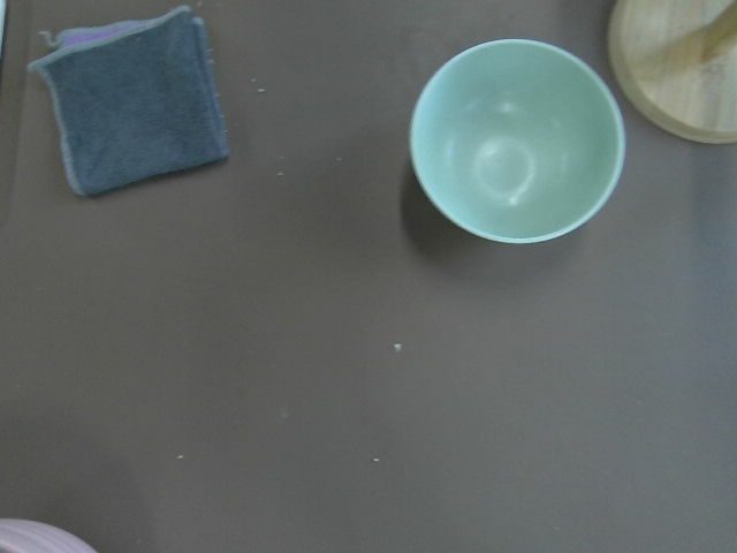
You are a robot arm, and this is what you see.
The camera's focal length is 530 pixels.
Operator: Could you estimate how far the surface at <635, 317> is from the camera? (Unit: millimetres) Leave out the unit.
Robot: 382
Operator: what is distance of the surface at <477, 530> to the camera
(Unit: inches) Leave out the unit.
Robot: 14.8
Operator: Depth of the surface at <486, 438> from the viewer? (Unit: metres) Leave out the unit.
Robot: 0.381
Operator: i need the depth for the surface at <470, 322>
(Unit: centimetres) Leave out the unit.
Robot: 38.9
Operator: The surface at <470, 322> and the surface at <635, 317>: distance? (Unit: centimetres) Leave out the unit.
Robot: 11.7
